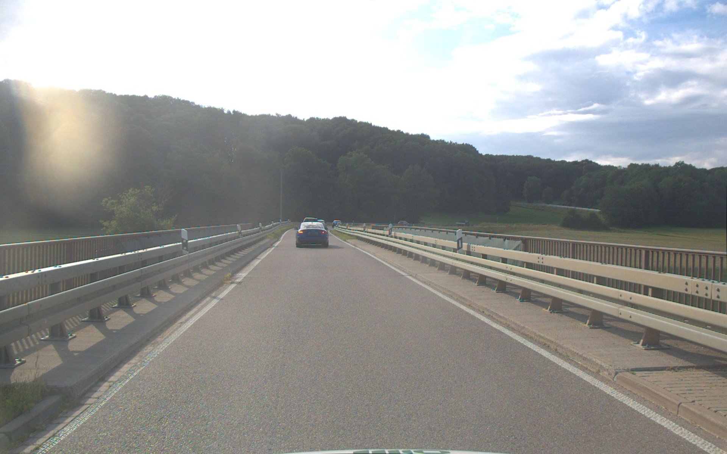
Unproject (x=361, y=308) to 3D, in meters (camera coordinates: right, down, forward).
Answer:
(-0.12, 1.33, 9.98)

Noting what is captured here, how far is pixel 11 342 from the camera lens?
5932 millimetres

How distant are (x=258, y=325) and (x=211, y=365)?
7.54 feet

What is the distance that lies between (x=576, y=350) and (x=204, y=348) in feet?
13.7

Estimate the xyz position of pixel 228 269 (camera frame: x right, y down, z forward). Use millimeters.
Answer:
(-3752, 1177, 16259)

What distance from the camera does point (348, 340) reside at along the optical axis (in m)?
7.37

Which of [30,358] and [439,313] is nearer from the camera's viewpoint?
[30,358]

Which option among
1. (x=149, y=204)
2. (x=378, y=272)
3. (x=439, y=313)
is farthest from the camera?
(x=149, y=204)

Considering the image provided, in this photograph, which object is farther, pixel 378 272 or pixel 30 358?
pixel 378 272

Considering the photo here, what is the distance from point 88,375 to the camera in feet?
18.4

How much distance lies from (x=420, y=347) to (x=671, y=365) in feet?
8.52

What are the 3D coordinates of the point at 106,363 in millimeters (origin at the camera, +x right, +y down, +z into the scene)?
(-2619, 1327, 6095)

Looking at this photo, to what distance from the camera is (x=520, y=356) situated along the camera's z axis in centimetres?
654

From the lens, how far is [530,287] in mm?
10805

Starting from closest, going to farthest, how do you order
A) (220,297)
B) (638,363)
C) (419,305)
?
(638,363), (419,305), (220,297)

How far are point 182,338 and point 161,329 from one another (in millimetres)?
888

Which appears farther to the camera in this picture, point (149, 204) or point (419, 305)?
point (149, 204)

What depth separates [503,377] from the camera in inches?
226

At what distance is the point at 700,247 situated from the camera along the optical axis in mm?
7699

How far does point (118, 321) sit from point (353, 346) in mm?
3321

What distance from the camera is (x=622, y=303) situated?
704cm

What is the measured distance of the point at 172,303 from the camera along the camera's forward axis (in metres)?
9.91

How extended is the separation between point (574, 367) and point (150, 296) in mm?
7338
